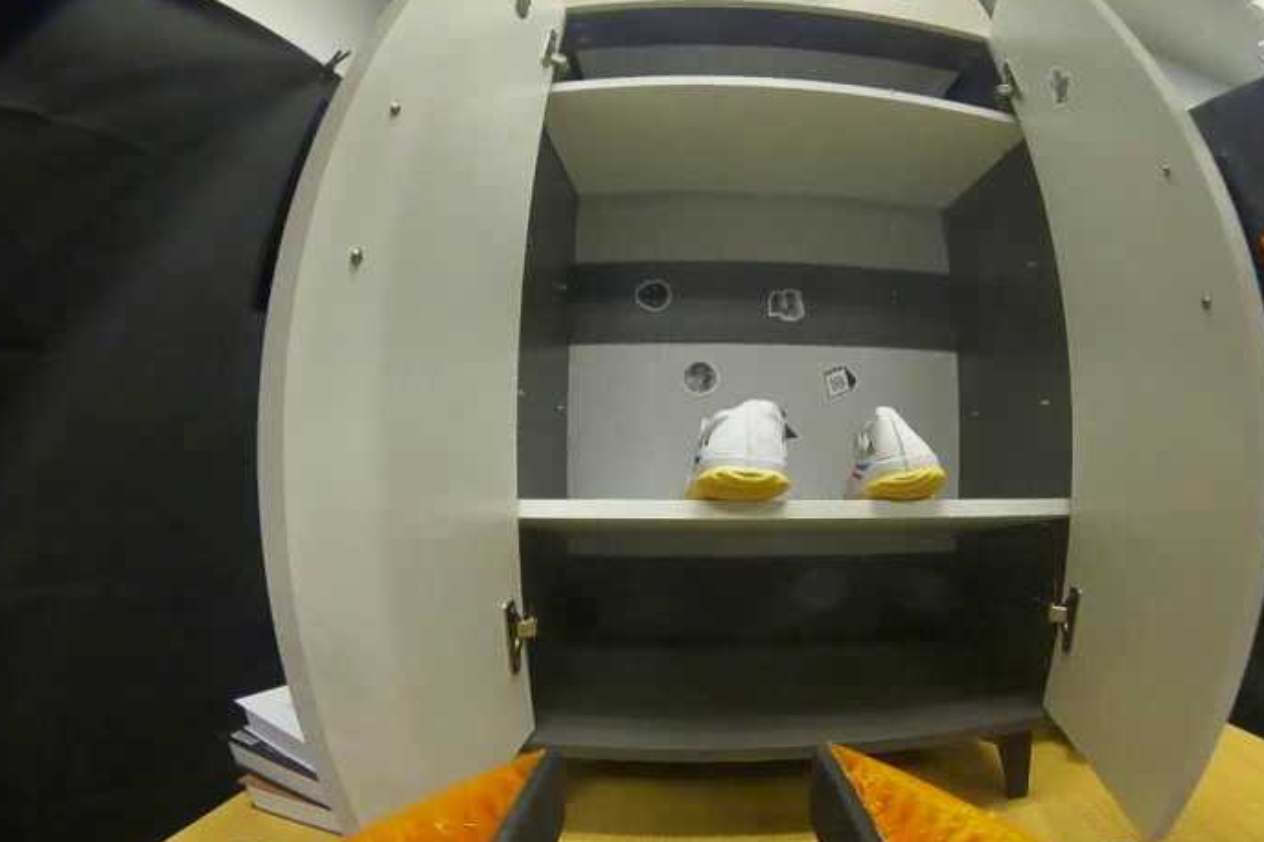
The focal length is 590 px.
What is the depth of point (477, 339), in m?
0.41
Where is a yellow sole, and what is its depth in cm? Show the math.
Pixel: (725, 482)
Opposite edges: (689, 484), (790, 484)
Apparent size = 790 - 689 = 101 px
Real size ≈ 7.7 cm
Depth = focal length × real size / apparent size = 590 × 7.7 / 101 = 45.0 cm
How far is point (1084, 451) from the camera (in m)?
0.43
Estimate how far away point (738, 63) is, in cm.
60.4
